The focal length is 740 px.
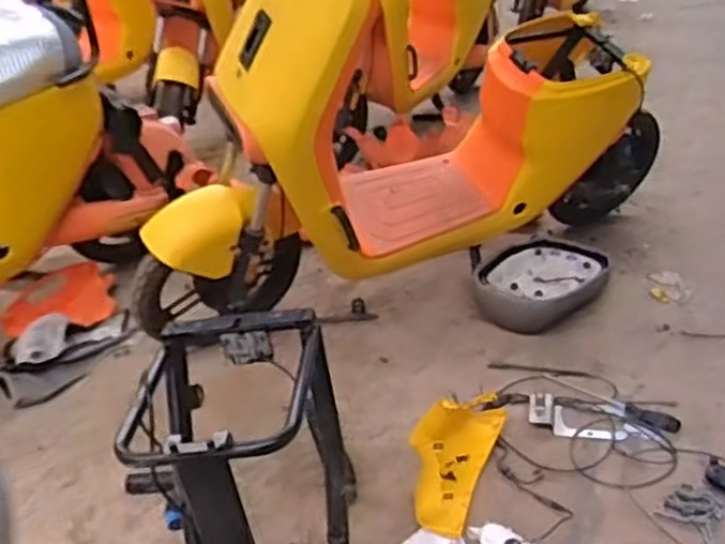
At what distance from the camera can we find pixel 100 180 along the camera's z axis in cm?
194.0

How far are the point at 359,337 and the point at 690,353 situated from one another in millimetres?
772

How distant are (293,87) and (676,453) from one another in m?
0.968

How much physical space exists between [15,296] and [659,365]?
1.504 m

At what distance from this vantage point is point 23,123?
1.693 m

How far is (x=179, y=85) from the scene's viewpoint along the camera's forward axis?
2.702 metres

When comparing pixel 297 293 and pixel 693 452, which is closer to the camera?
pixel 693 452

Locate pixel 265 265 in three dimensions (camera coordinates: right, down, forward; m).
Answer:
(-0.197, -0.012, 1.610)

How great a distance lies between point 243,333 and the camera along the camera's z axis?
106.5cm

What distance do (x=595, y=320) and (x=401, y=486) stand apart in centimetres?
70.1

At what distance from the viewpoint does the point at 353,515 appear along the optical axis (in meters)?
1.258

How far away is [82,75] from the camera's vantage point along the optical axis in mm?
1739

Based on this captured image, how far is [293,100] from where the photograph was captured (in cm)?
130.6

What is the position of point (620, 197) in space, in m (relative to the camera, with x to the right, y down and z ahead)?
(0.757, -0.218, 2.115)

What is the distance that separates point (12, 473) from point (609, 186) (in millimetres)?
1562

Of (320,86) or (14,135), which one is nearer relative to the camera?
(320,86)

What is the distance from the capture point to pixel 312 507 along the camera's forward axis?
4.143 feet

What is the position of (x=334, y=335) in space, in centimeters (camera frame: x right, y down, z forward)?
(-6.1, 15.5, 180.3)

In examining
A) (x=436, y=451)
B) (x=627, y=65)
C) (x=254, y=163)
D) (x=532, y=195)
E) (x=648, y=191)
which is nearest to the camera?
(x=436, y=451)

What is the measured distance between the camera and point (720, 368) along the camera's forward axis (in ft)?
5.195

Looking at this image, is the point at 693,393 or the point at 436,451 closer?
the point at 436,451

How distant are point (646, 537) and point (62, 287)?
1478mm

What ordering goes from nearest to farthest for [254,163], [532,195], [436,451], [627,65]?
1. [436,451]
2. [254,163]
3. [627,65]
4. [532,195]
